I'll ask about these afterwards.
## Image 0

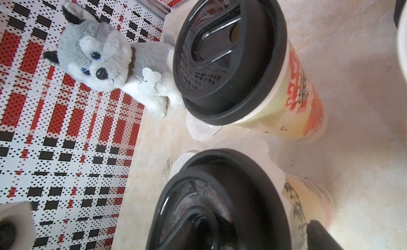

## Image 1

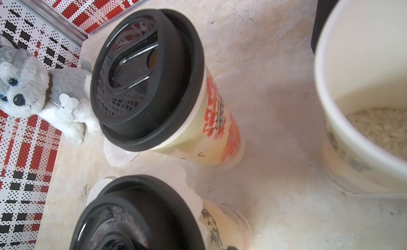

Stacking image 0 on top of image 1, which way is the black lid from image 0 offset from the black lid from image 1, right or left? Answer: right
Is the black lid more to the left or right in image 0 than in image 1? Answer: right
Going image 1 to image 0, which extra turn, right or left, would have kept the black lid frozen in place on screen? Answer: right
